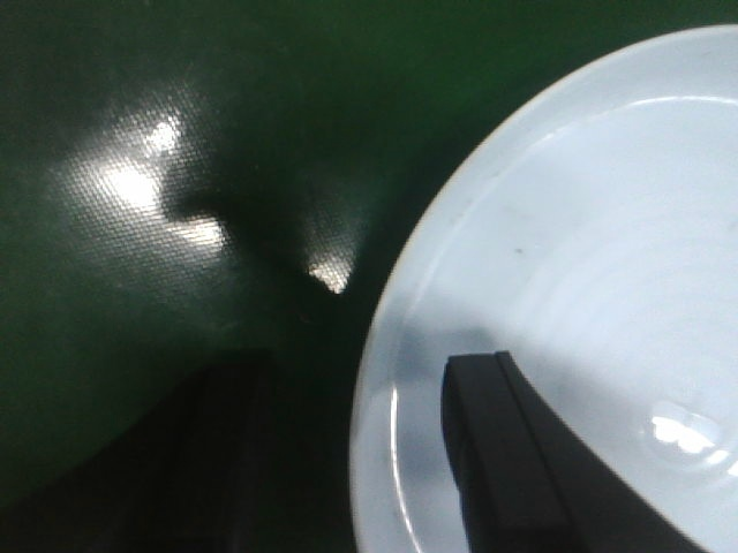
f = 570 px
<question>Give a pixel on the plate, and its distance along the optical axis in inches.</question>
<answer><601, 265>, 6.0 in</answer>
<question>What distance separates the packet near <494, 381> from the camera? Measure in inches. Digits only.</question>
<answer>not in this picture</answer>
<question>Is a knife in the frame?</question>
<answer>nope</answer>
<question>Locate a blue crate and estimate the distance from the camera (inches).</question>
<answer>blue crate not found</answer>
